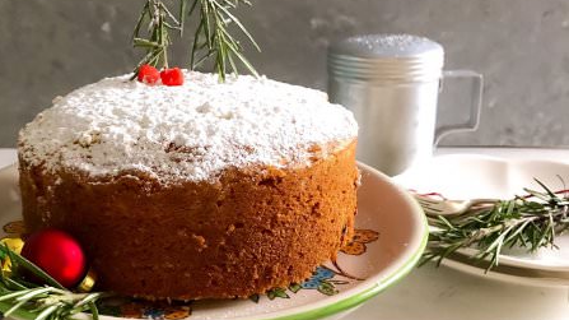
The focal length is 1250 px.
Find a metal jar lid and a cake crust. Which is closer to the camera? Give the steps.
Metal jar lid: at (386, 58), depth ≈ 93.0 cm
Cake crust: at (194, 182), depth ≈ 61.1 cm
Compare the depths: 61.1 < 93.0
Answer: cake crust
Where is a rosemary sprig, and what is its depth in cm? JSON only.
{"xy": [28, 296], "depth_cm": 57.0}
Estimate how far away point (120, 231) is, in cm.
62.4
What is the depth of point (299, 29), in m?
1.038
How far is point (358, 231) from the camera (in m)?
0.714
